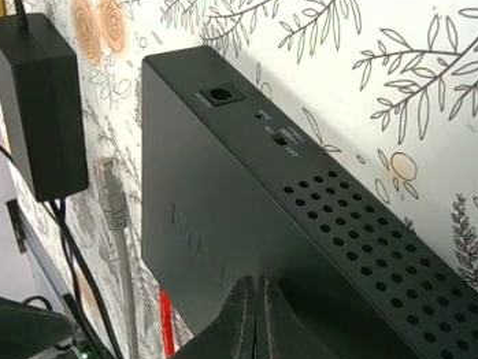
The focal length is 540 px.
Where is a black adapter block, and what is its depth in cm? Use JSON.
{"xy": [33, 60], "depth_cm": 29.6}
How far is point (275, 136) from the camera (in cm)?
15.3
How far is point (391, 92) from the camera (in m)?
0.125
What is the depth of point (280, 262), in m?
0.140
